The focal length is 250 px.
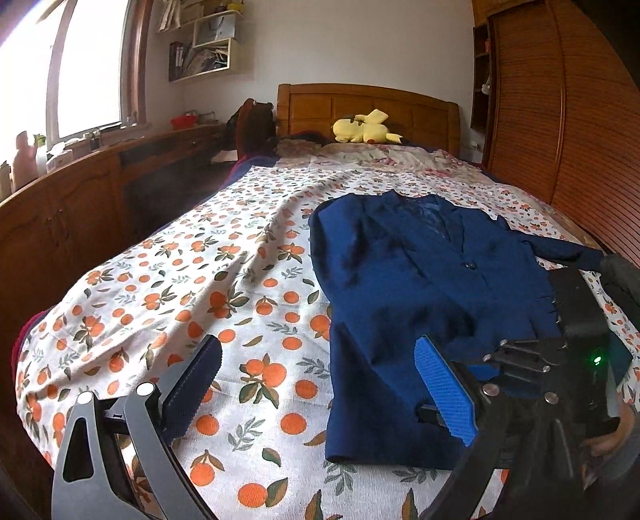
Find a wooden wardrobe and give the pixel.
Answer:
(560, 120)

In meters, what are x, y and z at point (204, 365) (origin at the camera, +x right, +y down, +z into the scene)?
(-0.047, 0.039, 0.087)

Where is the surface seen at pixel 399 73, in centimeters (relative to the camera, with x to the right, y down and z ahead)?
(64.7, -156.3, 143.5)

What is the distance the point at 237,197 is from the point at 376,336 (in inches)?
24.60

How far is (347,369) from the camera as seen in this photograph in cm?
19.9

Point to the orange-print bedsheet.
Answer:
(200, 280)

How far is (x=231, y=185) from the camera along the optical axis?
0.836m

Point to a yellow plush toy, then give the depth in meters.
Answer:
(364, 128), 1.486 meters

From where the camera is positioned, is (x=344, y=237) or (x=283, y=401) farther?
(x=344, y=237)

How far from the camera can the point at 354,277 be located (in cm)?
35.1

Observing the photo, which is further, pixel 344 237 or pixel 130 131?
pixel 130 131

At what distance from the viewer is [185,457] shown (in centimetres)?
12.9

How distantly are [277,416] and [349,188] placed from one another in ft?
2.337

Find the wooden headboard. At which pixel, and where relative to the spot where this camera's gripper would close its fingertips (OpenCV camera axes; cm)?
(360, 104), offset (31.8, -128.0, 141.9)

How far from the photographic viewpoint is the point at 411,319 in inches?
10.87

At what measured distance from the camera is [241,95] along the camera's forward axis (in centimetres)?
158.7

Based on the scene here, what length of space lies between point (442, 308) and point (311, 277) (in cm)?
18.9

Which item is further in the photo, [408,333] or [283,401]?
[408,333]

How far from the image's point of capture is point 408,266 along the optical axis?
36.7 cm

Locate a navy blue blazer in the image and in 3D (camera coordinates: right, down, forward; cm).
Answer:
(404,288), at (11.8, 2.7, 32.3)

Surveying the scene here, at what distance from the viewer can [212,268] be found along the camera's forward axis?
38.2 cm

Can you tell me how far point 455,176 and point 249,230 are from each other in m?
1.195
